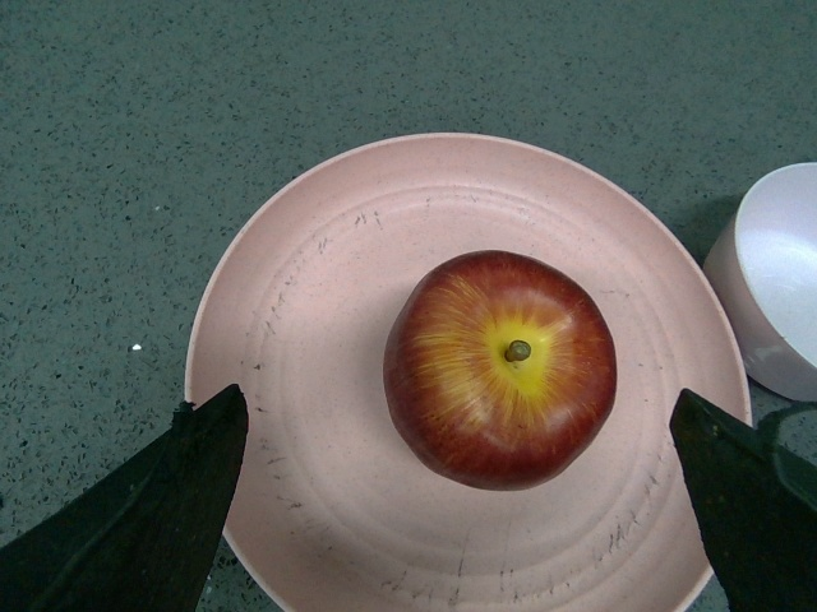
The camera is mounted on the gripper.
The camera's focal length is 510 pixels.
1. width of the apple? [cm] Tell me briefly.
In reality, the apple is 7.0 cm wide.
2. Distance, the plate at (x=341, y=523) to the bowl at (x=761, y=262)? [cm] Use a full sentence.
The estimated distance from the bowl at (x=761, y=262) to the plate at (x=341, y=523) is 24.3 cm.
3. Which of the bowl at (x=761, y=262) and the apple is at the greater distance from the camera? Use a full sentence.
Given the bowl at (x=761, y=262) and the apple, the farther one from the lens is the bowl.
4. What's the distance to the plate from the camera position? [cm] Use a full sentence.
In this image, the depth of the plate is roughly 19.0 cm.
